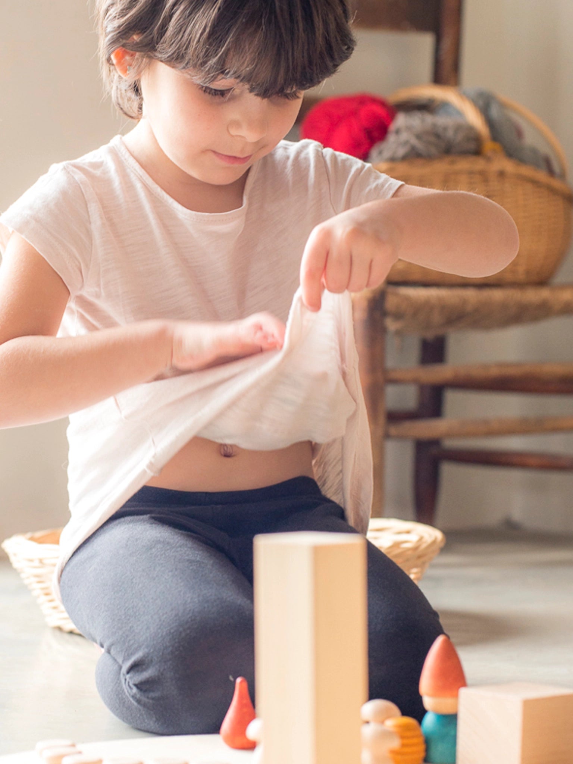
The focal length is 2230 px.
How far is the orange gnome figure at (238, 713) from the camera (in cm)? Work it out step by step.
Edge pixels: (238, 677), (237, 749)
Real span ≈ 4.3 cm
Apparent span = √((238 − 237)² + (749 − 677)²) = 72 px
Distance from the camera = focal length × real span ÷ apparent span = 2230 × 4.3 ÷ 72 = 133.2 cm
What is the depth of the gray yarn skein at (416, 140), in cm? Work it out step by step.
Edge pixels: (369, 152), (481, 141)
Real span ≈ 11.2 cm
Apparent span = √((481 − 369)² + (152 − 141)²) = 113 px
Distance from the camera = focal length × real span ÷ apparent span = 2230 × 11.2 ÷ 113 = 221.0 cm
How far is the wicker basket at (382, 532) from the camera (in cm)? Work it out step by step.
Edge pixels: (12, 566), (439, 552)
Real span ≈ 33.1 cm
Apparent span = √((439 − 12)² + (566 − 552)²) = 427 px
Distance from the camera = focal length × real span ÷ apparent span = 2230 × 33.1 ÷ 427 = 172.9 cm
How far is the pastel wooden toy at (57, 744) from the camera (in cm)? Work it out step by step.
Edge pixels: (35, 749), (71, 740)
Real span ≈ 2.2 cm
Apparent span = √((71 − 35)² + (749 − 740)²) = 37 px
Distance from the camera = focal length × real span ÷ apparent span = 2230 × 2.2 ÷ 37 = 132.6 cm
